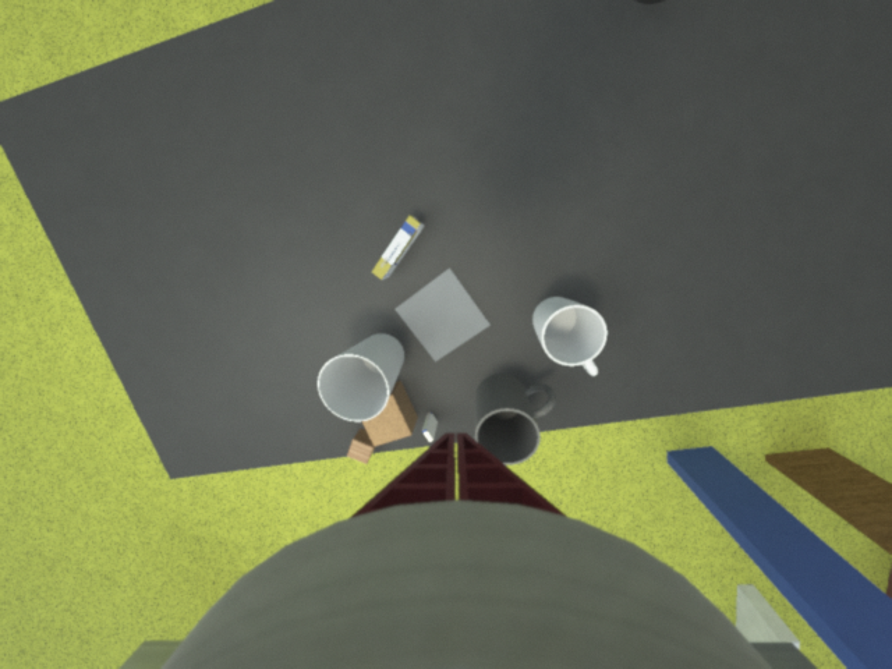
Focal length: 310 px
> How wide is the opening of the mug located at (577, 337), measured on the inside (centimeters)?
7
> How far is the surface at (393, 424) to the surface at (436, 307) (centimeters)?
18
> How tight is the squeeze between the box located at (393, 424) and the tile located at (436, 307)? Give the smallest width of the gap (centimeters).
7
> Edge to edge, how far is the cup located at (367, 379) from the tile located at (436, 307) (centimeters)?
3
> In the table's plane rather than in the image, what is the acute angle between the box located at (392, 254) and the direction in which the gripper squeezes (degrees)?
51
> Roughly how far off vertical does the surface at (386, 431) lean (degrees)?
90
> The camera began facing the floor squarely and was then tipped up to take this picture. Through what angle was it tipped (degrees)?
17
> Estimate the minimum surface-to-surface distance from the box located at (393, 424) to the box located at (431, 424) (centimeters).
2
